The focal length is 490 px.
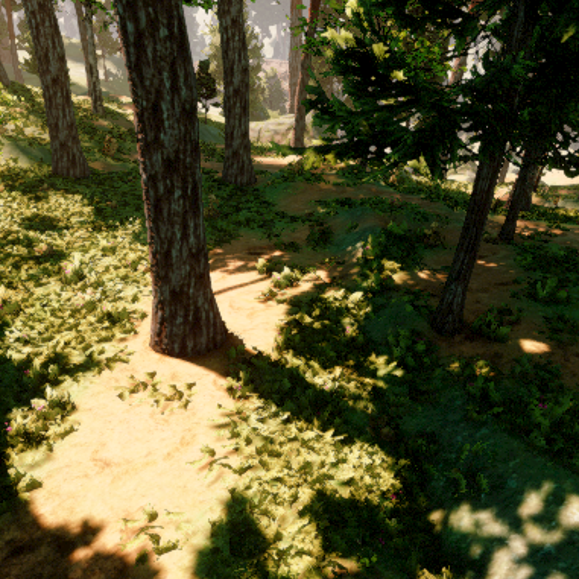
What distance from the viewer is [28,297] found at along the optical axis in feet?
36.2

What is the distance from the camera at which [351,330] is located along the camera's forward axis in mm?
9244

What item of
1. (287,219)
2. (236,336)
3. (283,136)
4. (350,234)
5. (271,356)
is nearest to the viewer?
(271,356)

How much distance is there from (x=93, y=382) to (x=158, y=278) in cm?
206

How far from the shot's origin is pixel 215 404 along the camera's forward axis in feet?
24.7

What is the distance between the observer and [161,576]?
16.1ft

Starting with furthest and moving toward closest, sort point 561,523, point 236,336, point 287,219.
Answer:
1. point 287,219
2. point 236,336
3. point 561,523

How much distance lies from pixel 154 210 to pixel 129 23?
8.04 feet

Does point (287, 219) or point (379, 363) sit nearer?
point (379, 363)

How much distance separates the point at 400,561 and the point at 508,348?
469 cm

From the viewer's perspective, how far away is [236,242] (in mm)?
14655

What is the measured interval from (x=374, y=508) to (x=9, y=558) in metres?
4.17

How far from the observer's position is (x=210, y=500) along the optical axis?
5.83m

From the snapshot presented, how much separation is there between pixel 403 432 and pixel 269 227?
32.2 ft

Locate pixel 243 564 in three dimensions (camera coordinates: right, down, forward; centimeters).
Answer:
(-49, 301, 504)

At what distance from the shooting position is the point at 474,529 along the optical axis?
520 cm

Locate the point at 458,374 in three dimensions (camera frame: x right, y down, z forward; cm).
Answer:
(279, 142, 772)

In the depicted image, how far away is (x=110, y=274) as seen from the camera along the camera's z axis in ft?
40.7

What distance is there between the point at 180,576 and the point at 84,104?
101 ft

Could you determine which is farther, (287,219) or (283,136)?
(283,136)

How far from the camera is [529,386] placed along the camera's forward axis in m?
7.09

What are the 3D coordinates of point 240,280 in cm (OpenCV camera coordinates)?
(-115, -16, 1209)

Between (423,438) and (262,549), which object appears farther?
(423,438)
